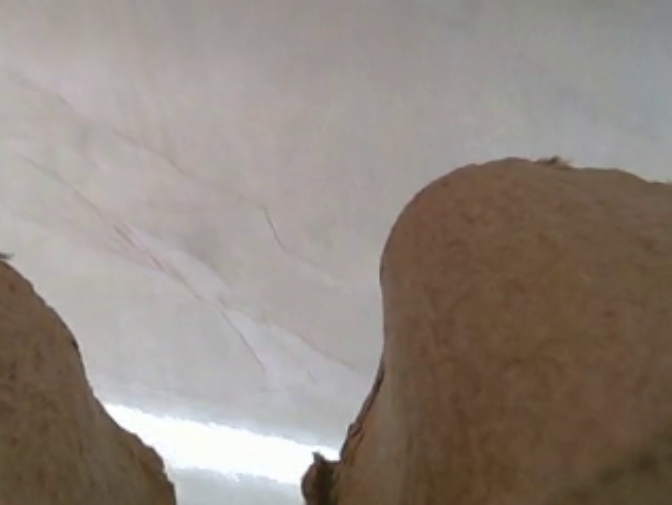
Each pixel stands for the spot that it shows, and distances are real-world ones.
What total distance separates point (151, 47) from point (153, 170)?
41 mm

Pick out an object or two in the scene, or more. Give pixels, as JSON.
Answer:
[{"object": "carrier", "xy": [520, 349]}]

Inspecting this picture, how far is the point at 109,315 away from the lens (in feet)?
0.934

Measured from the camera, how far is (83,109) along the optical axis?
10.66 inches

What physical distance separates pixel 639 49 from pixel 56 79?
193 mm

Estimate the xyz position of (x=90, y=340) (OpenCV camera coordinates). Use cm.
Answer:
(-8.5, 3.1, 28.6)

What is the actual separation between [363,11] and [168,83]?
69 millimetres

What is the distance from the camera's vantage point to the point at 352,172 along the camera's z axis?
0.923ft

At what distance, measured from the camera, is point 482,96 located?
27.9 cm

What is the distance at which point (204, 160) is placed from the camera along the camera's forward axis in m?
0.277

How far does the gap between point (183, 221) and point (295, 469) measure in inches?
3.75

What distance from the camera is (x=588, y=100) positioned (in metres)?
0.282

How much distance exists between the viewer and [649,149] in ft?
0.940

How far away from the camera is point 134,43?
268 millimetres

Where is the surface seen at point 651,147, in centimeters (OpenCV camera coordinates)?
(10.3, -3.5, 28.6)
